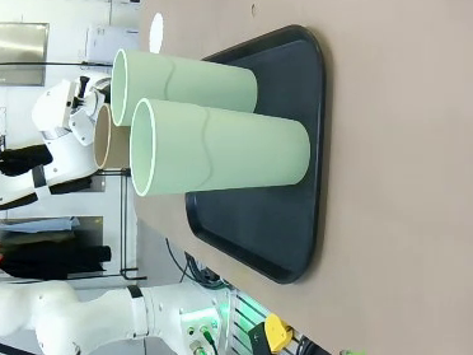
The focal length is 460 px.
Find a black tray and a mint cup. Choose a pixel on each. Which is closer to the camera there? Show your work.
Black tray: at (263, 225), depth ~ 52.2 cm
Mint cup: at (141, 73), depth ~ 45.2 cm
Compare the depths: 45.2 < 52.2
Closer: mint cup
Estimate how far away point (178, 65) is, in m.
0.480
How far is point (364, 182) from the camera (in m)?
0.367
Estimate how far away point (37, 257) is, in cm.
387.7
